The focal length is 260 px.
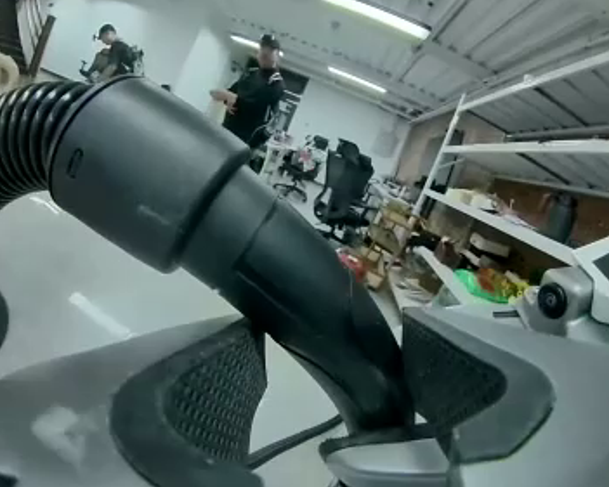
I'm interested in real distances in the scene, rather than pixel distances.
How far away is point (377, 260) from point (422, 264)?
0.752 meters

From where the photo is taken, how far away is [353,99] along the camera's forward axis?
4.954m

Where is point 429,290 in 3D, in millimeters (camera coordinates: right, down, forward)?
(1030, 425, 2093)

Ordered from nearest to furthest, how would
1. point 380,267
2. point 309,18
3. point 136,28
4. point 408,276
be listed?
point 408,276, point 380,267, point 309,18, point 136,28

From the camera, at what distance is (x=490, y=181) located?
2.118 meters

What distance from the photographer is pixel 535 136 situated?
156.9 centimetres

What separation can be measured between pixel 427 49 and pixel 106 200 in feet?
12.323

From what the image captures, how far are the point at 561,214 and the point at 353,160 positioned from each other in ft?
5.813

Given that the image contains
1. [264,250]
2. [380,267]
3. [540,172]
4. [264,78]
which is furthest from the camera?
[380,267]

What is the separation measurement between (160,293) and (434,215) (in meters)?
3.169

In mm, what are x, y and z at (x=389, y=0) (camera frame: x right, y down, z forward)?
(902, -2655, 2017)

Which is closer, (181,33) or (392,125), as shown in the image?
(181,33)

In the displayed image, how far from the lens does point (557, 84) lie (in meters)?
0.850

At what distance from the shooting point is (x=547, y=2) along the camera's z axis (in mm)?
974

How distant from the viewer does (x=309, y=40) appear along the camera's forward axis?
13.505 feet

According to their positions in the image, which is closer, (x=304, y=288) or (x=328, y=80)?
(x=304, y=288)

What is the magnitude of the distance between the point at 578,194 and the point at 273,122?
2.390 metres

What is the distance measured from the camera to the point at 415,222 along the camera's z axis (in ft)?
6.783

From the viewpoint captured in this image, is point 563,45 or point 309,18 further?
point 309,18

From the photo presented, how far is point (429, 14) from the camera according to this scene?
196.9 cm

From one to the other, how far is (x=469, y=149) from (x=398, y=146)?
13.110 feet

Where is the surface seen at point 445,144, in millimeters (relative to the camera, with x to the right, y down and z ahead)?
(1270, -858, 2042)

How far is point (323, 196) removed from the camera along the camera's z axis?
2628 millimetres
